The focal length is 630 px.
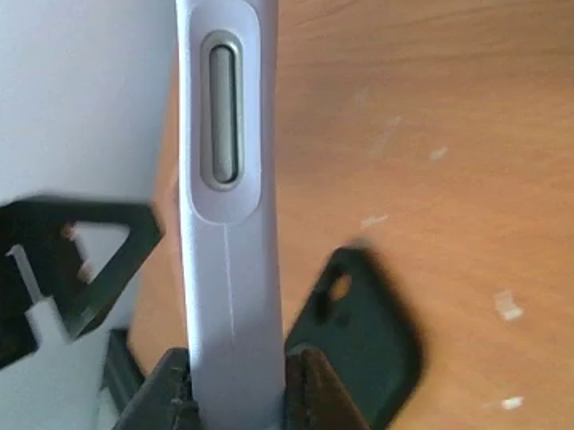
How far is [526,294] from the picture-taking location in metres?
0.220

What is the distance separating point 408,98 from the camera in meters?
0.283

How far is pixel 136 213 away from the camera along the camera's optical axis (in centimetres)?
23.5

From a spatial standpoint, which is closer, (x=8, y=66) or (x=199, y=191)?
(x=199, y=191)

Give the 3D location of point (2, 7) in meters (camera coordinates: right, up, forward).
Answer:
(-0.287, 0.209, 0.593)

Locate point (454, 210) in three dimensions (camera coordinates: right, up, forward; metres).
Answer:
(0.066, 0.002, 0.253)

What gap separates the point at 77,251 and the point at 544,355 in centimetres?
18.4

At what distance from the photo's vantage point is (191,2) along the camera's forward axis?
2.65 inches

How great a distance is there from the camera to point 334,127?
335 millimetres

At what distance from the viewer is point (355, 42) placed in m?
0.324

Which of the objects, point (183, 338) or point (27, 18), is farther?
point (27, 18)

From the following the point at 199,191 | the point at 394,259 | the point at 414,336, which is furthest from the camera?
the point at 394,259

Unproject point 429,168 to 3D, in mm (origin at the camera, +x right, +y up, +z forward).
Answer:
(59, 20, 268)

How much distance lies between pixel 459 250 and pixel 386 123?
7.6cm

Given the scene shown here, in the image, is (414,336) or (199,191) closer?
(199,191)

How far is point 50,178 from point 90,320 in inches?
17.40

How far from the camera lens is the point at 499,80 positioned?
236 mm

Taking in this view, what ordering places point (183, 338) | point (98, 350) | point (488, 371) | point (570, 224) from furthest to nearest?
point (98, 350) → point (183, 338) → point (488, 371) → point (570, 224)

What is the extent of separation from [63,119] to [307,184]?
0.391 m

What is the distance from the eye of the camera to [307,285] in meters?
0.348

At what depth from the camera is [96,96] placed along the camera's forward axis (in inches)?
25.76

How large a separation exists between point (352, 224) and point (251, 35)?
250mm

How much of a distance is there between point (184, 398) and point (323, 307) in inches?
9.52
